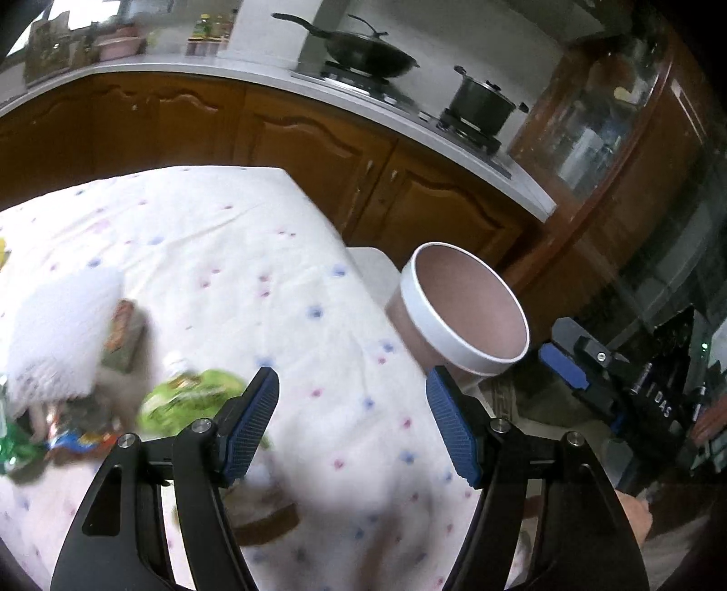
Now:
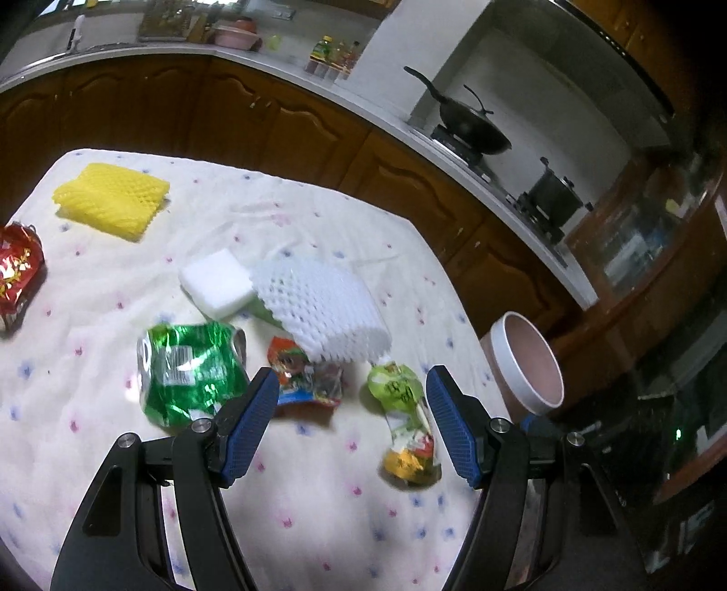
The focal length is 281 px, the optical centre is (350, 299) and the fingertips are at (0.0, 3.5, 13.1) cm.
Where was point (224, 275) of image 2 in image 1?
[25, 317]
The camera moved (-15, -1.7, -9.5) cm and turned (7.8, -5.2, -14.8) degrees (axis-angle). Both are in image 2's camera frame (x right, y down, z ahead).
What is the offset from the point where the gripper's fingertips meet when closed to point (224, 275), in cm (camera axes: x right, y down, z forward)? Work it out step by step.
Same point in image 1: (25, 317)
Lens distortion: too large to triangulate
Estimated depth ≈ 23.3 cm
Right of the camera ≈ -11.3 cm
Down from the camera ≈ -2.1 cm
From the fingertips = (right, down, depth) − fingertips = (-11.3, -2.1, 23.3) − (0.0, 3.5, 13.1) = (-11.3, -5.6, 10.2) cm
Between the fingers? no
